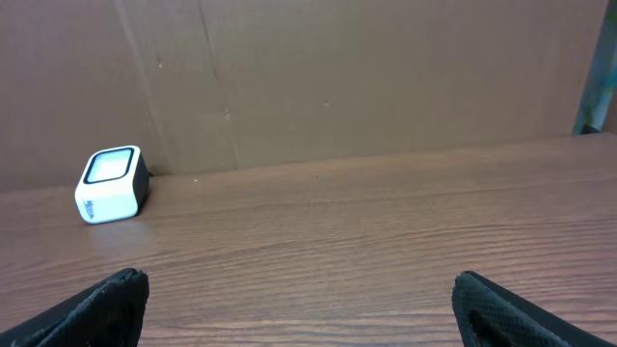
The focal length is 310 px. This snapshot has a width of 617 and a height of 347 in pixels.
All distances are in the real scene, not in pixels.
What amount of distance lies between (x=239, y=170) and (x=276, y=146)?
90 mm

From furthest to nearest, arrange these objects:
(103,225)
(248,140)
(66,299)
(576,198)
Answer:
(248,140)
(103,225)
(576,198)
(66,299)

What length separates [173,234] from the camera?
0.462 m

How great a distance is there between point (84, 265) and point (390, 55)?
0.584m

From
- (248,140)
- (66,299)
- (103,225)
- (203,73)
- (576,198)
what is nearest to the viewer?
(66,299)

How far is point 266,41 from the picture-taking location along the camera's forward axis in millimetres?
555

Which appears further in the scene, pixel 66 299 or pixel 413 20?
pixel 413 20

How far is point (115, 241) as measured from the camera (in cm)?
46.2

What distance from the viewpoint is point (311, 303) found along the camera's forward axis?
0.318 metres

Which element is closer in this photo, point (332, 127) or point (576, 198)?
point (576, 198)

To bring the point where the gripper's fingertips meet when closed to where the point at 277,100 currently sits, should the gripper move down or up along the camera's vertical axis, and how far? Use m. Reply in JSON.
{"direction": "up", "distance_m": 0.172}

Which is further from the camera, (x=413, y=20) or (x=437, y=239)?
(x=413, y=20)

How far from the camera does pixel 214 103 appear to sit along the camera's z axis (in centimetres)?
60.3

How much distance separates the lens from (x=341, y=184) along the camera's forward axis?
21.42 inches

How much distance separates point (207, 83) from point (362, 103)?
0.297m

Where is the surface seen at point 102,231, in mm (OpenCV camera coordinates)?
(-322, 94, 492)

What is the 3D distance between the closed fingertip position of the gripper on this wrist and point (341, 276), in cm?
26.9

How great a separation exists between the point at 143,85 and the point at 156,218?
10.25 inches

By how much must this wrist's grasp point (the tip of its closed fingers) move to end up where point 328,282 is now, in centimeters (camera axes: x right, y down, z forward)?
(2.5, 8.6, 24.7)

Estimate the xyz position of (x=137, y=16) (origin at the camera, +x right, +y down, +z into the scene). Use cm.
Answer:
(-29.0, -26.8, 53.4)

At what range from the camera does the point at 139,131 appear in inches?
24.82

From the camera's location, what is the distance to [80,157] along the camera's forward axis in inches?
25.88

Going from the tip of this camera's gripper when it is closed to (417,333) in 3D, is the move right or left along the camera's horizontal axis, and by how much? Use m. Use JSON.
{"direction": "right", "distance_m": 0.100}

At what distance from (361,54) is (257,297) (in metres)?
0.443

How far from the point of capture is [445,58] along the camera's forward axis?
1.862ft

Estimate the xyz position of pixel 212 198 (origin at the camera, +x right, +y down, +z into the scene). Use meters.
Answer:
(-0.164, 0.045, 0.551)

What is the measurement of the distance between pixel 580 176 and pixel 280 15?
21.51 inches
